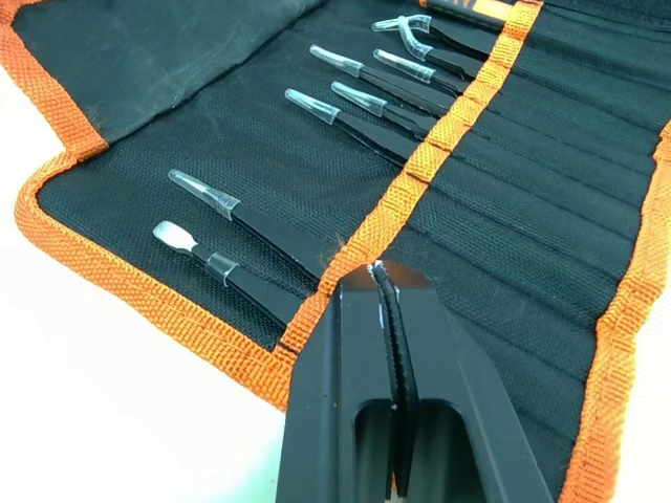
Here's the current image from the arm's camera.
Query: For this photo, is the surface at (410, 165) or the surface at (86, 286) closer to the camera?
[A] the surface at (410, 165)
[B] the surface at (86, 286)
Result: B
Query: What's the distance to the surface at (244, 78) from the camera position?
[A] 5.8 inches
[B] 11.6 inches
[C] 23.4 inches
Result: A
Query: checking depth order, the surface at (631, 41) or the surface at (200, 245) nearer the camera?
[A] the surface at (200, 245)
[B] the surface at (631, 41)
Result: A
Query: The surface at (609, 88) is it farther from camera than the surface at (340, 258)?
[A] No
[B] Yes
Result: B
Query: In the actual world, the surface at (609, 88) is how far from the surface at (200, 245)?
[A] 6.1 inches
[B] 3.3 inches
Result: A
Query: For the log: distance between the surface at (340, 258) and the surface at (410, 165)?
[A] 2.6 inches
[B] 1.5 inches
[C] 4.6 inches
Result: B
Query: Roughly how far is the surface at (244, 78) from the surface at (86, 286) in the actual scene?
[A] 3.5 inches
[B] 1.7 inches
Result: A
